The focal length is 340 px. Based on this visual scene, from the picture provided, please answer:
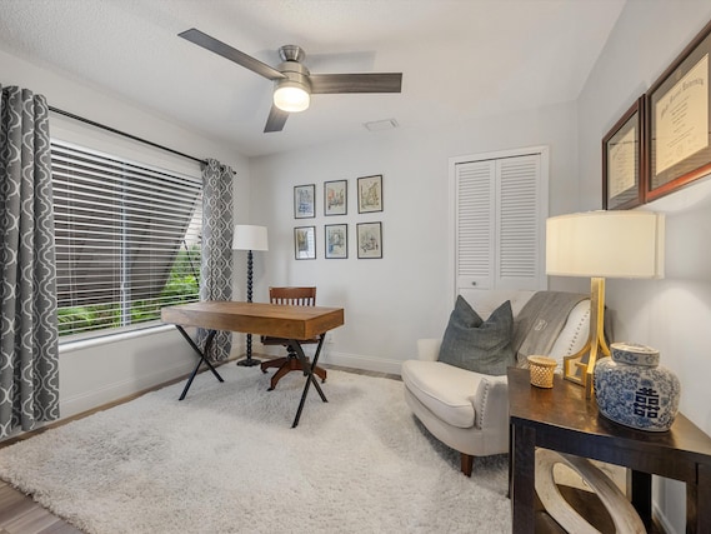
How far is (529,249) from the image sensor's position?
292 centimetres

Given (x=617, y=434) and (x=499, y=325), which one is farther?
(x=499, y=325)

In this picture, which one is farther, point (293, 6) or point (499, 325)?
point (499, 325)

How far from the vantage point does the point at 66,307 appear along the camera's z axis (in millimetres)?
2438

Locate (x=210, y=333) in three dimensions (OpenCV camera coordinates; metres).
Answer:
(-1.24, 0.56, 2.84)

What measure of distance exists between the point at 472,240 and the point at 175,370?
3.02 m

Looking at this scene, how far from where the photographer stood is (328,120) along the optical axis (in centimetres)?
309

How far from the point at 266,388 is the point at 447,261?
196 cm

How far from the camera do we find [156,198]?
3117mm

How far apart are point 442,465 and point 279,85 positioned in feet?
7.60

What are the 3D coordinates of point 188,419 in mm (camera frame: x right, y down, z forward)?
(-1160, 1053, 2305)

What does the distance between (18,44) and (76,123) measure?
20.9 inches

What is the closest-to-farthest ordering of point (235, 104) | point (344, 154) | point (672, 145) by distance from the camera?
1. point (672, 145)
2. point (235, 104)
3. point (344, 154)

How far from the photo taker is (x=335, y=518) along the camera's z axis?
4.78 ft

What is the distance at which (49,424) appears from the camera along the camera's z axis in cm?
219

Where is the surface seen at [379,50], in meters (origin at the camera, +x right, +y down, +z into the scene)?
(0.14, -1.31, 2.09)

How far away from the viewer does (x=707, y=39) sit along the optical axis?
1.10 m

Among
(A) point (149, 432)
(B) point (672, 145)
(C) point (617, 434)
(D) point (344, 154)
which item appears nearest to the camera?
(C) point (617, 434)

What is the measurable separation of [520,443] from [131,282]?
10.2ft

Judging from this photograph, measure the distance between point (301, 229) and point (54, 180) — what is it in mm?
2156

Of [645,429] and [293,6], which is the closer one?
[645,429]

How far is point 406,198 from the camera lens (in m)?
3.35

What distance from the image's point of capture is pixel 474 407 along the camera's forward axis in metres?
1.73
